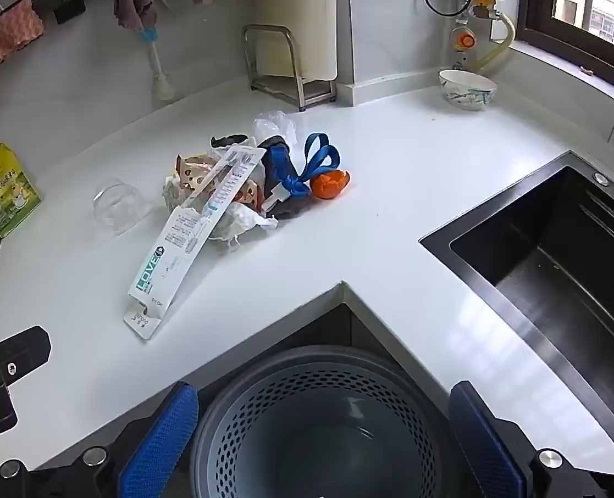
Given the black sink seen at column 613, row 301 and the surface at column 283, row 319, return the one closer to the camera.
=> The surface at column 283, row 319.
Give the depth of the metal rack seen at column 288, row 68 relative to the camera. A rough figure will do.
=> 57cm.
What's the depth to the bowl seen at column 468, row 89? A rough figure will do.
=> 53cm.
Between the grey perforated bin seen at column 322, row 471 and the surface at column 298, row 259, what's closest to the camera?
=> The surface at column 298, row 259.
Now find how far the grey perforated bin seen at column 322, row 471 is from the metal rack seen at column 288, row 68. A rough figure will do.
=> 69cm.
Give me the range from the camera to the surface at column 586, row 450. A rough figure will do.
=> 17cm.
